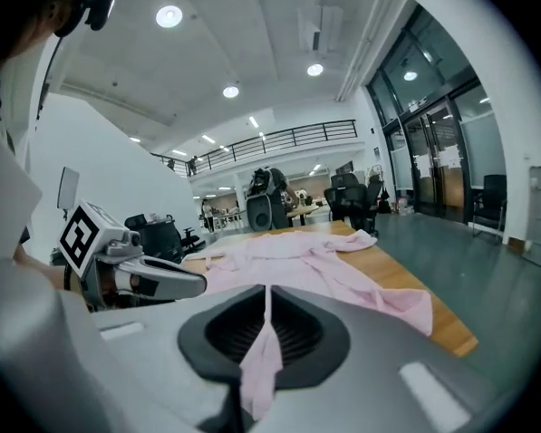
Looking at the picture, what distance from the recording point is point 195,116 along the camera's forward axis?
5.065m

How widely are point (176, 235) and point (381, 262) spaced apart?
9.817 feet

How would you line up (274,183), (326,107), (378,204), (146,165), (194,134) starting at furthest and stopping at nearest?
(194,134), (326,107), (378,204), (146,165), (274,183)

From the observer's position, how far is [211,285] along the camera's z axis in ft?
1.384

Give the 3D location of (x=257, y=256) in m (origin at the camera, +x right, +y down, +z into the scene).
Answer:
(-0.057, 0.182, 0.599)

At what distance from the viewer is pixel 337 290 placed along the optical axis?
0.295 m

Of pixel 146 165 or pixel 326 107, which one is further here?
pixel 326 107

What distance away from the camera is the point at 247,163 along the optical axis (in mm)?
5353

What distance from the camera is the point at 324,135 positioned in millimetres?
4747

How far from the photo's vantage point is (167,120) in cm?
489.4

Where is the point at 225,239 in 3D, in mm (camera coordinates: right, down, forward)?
(-375, 191, 1090)

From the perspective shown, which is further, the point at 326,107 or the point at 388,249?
the point at 326,107

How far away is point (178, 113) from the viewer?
4.734m

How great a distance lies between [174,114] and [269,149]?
4.894 meters

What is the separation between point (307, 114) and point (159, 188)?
5.971 m

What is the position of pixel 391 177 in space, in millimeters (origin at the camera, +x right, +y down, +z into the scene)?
(3923, -1296, 3541)

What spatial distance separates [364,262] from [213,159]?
6780 millimetres

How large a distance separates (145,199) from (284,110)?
6.040 meters

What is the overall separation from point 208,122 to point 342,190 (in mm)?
6768

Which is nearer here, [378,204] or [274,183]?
[274,183]

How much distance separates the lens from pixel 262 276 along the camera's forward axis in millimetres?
440

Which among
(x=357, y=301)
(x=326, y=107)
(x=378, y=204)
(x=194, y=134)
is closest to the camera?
(x=357, y=301)

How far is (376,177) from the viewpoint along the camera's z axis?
2.234 metres
